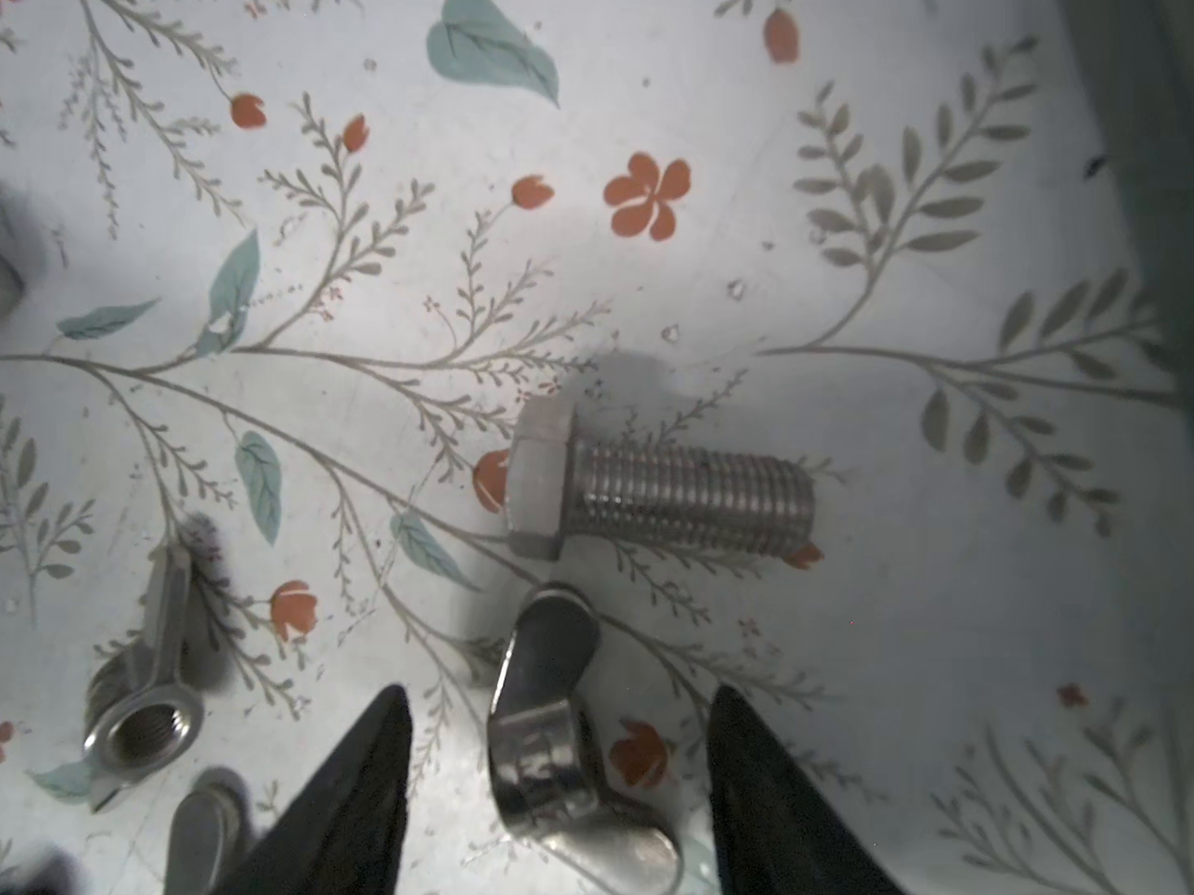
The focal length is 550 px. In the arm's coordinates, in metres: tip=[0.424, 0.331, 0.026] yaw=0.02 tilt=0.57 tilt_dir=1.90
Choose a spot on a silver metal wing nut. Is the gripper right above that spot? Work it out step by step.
Silver metal wing nut: pixel (551, 738)
Spot straight below the gripper: (553, 715)
Offset right in the image: about 0.000 m
Offset up in the image: about -0.004 m
Image right, in the arm's axes = (cos(yaw), sin(yaw)) = (cos(0.02), sin(0.02)) = (1.000, 0.020)
Image up, in the arm's axes = (-sin(yaw), cos(yaw)) = (-0.020, 1.000)
Move = offset right * image right + offset up * image up = 0.000 * (1.000, 0.020) + (-0.004) * (-0.020, 1.000) = (0.000, -0.004) m
Target = tip + move = (0.424, 0.331) + (0.000, -0.004) = (0.424, 0.327) m
Distance to move = sqrt(0.000^2 + (-0.004)^2) = 0.004 m
Lined up (within 0.02 m)? 0.004 < 0.02, so yes
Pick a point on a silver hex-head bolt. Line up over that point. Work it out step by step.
Silver hex-head bolt: pixel (660, 490)
Spot straight below the gripper: (553, 715)
Offset right in the image: about 0.019 m
Offset up in the image: about 0.037 m
Image right, in the arm's axes = (cos(yaw), sin(yaw)) = (cos(0.02), sin(0.02)) = (1.000, 0.020)
Image up, in the arm's axes = (-sin(yaw), cos(yaw)) = (-0.020, 1.000)
Move = offset right * image right + offset up * image up = 0.019 * (1.000, 0.020) + 0.037 * (-0.020, 1.000) = (0.018, 0.037) m
Target = tip + move = (0.424, 0.331) + (0.018, 0.037) = (0.442, 0.368) m
Distance to move = sqrt(0.018^2 + 0.037^2) = 0.041 m
Lined up before the move (within 0.02 m)? 0.041 >= 0.02, so no
